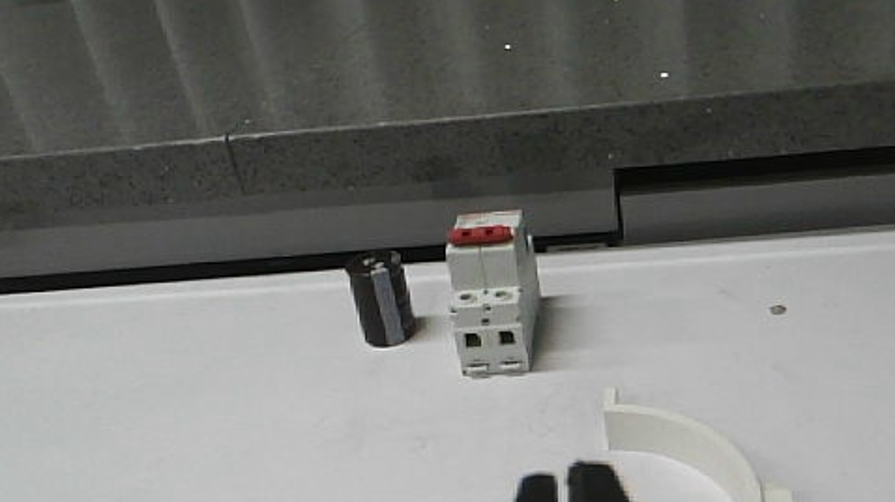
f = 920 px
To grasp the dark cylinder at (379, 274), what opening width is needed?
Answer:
2.8 cm.
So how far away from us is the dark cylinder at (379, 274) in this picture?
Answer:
48.8 cm.
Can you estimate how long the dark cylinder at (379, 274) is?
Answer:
5.0 cm.
